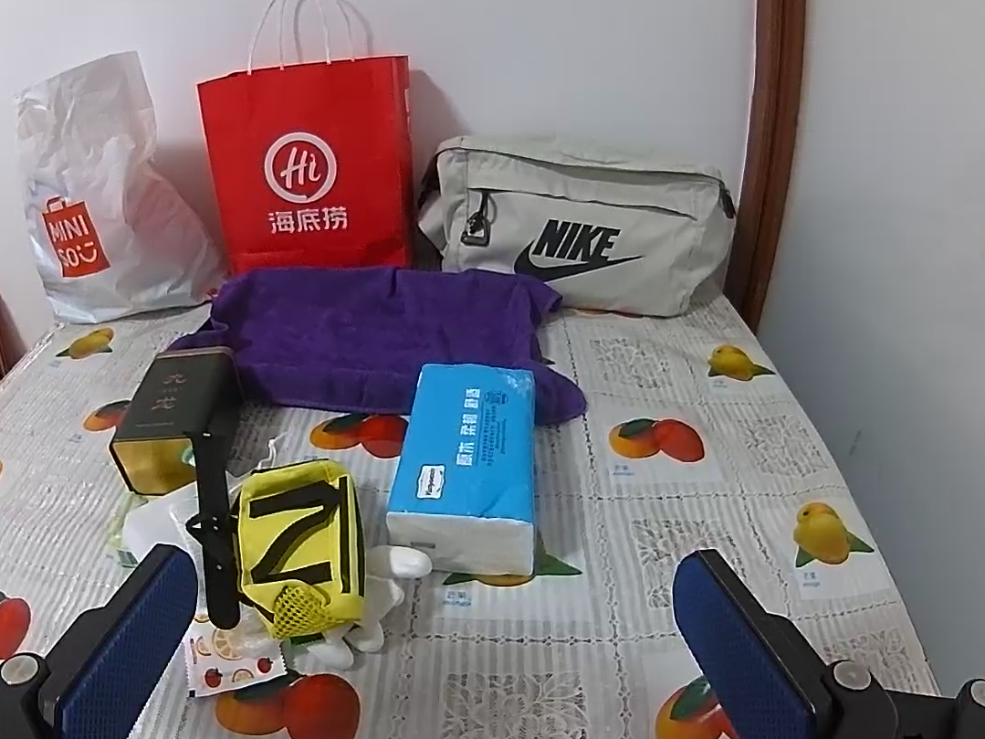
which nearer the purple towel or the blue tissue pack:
The blue tissue pack.
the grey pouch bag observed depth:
0.58 metres.
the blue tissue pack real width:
0.09 metres.
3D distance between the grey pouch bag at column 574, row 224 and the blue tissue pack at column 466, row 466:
0.35 metres.
